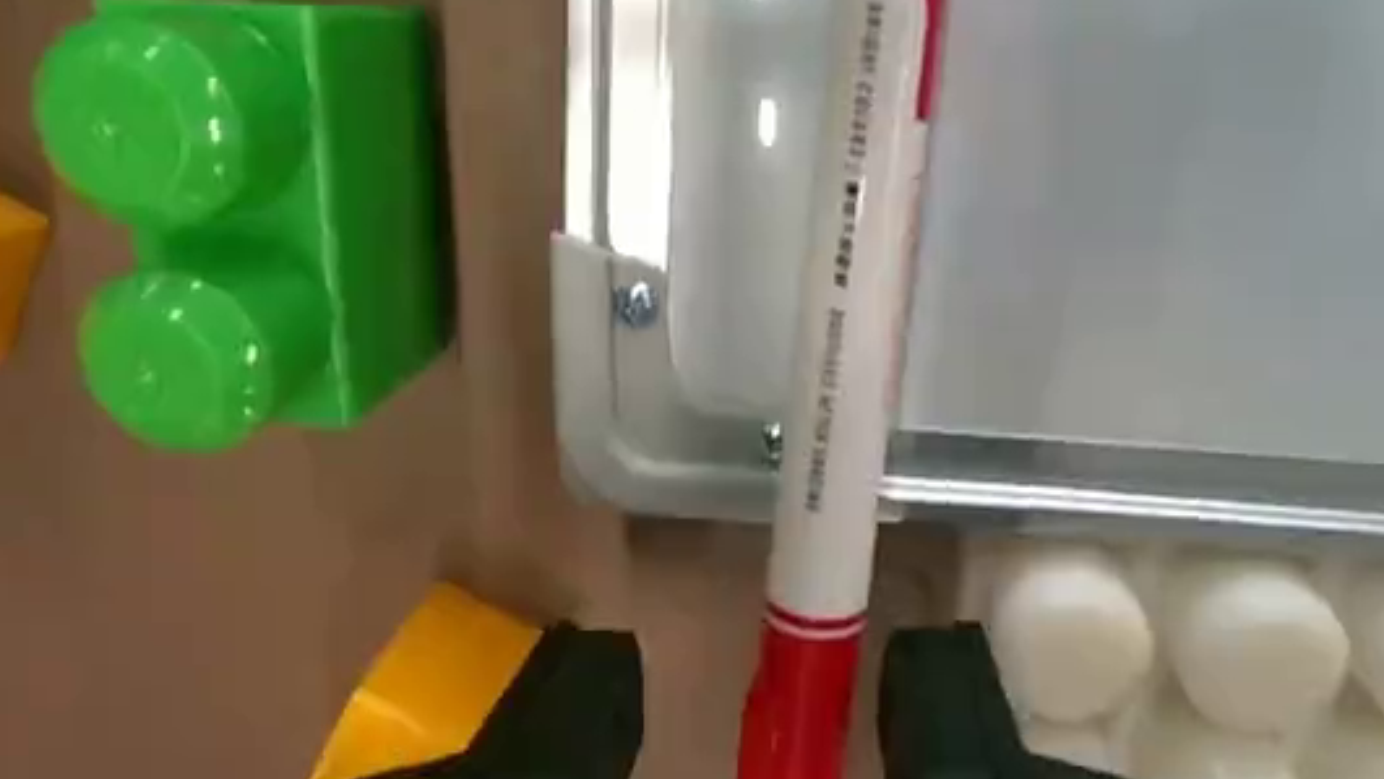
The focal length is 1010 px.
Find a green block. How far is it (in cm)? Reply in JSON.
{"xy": [256, 136], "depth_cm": 12.9}
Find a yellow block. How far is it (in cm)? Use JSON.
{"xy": [19, 233], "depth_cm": 17.8}
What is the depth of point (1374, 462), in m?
0.160
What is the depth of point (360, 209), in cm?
15.2
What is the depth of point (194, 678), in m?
0.215
